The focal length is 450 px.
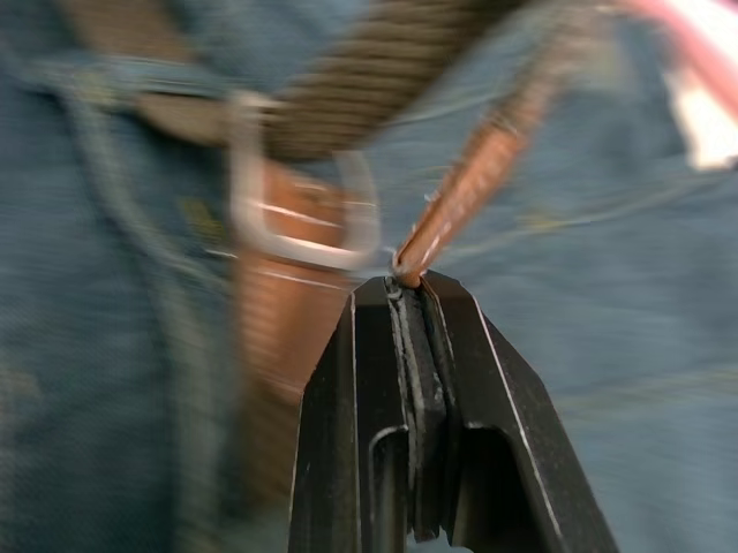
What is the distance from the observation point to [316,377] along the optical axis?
0.07 metres

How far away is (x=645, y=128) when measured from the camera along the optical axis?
297 millimetres

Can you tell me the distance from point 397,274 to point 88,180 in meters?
0.12

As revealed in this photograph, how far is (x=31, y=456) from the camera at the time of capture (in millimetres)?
115

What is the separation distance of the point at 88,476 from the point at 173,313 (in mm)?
47

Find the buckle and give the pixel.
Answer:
[302, 184]

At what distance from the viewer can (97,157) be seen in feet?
0.50

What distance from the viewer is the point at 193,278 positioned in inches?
5.57

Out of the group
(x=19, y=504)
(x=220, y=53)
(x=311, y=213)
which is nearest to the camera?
(x=19, y=504)

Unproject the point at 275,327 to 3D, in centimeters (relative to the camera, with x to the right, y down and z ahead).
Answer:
(-2.5, 1.6, 12.5)

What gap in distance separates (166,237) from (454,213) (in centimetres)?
10.5

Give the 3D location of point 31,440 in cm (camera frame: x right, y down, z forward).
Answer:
(-8.7, 4.4, 11.7)

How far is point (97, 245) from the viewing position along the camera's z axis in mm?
142

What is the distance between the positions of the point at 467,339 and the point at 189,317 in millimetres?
96

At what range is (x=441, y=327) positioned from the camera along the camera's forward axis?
70 millimetres

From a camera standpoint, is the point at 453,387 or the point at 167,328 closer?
the point at 453,387

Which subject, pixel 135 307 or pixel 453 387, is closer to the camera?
pixel 453 387

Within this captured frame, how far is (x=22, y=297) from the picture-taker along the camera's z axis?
131mm
